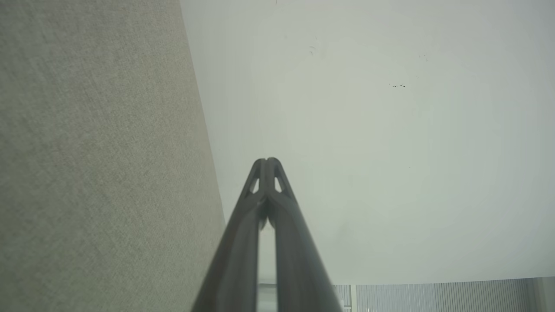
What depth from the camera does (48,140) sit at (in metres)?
0.127

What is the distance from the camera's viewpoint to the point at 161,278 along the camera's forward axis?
0.814ft

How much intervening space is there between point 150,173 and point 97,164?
0.223 ft

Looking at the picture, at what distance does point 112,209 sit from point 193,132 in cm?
18.1

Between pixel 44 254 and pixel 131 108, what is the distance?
0.426ft

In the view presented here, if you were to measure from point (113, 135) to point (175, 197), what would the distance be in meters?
0.131

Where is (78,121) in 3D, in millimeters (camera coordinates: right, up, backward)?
(-141, 20, -147)

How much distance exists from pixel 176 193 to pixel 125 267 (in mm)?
105

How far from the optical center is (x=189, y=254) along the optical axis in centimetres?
32.6

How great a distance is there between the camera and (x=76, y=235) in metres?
0.145

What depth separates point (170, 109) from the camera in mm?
271

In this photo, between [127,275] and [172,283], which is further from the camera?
[172,283]

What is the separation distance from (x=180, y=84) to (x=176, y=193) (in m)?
0.153

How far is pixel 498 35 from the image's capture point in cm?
45.5

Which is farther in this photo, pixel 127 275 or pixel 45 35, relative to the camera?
pixel 127 275

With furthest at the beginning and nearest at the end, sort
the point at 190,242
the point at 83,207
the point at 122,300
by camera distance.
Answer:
the point at 190,242 → the point at 122,300 → the point at 83,207

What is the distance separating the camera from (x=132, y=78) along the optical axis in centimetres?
20.0

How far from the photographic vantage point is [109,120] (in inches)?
6.84

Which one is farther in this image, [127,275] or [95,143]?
[127,275]

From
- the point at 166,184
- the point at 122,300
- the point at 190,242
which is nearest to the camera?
the point at 122,300

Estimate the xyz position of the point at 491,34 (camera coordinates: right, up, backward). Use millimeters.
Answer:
(497, 264, -456)

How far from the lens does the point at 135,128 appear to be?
8.09 inches

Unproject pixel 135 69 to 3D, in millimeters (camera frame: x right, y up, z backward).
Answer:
(-138, 78, -205)
